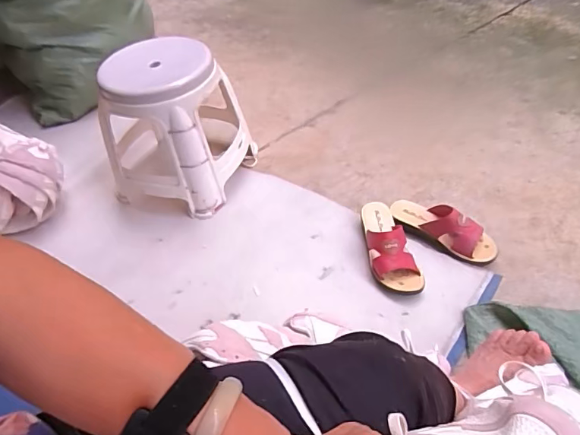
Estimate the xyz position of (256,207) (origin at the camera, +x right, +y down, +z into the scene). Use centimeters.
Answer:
(-8.0, -2.4, 105.7)

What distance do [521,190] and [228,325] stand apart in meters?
0.782

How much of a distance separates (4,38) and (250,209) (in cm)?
86.0

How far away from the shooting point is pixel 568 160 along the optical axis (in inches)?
42.56

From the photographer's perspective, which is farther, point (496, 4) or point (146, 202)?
point (496, 4)

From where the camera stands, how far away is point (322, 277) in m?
0.903

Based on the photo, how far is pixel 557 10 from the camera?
1.669 meters

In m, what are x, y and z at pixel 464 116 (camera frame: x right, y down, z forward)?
(0.485, -0.280, 1.245)

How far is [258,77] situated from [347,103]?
35.9 centimetres

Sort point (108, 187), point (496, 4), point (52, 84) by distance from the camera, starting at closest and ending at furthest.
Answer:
point (108, 187) → point (52, 84) → point (496, 4)

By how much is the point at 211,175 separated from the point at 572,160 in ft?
2.844

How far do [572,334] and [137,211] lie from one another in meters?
0.944

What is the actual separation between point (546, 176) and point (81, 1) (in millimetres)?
1299

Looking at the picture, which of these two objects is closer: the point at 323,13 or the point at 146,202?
the point at 146,202

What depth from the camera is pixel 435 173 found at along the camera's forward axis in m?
1.076

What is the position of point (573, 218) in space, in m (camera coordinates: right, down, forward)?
(0.607, 0.002, 0.957)

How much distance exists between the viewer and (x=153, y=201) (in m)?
1.056

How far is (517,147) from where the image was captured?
3.717ft

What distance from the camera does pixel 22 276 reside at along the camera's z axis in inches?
9.49

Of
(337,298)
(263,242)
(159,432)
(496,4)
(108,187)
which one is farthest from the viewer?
(496,4)

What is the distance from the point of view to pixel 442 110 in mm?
1288

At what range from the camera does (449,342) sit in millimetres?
787

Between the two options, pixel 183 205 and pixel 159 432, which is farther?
pixel 183 205
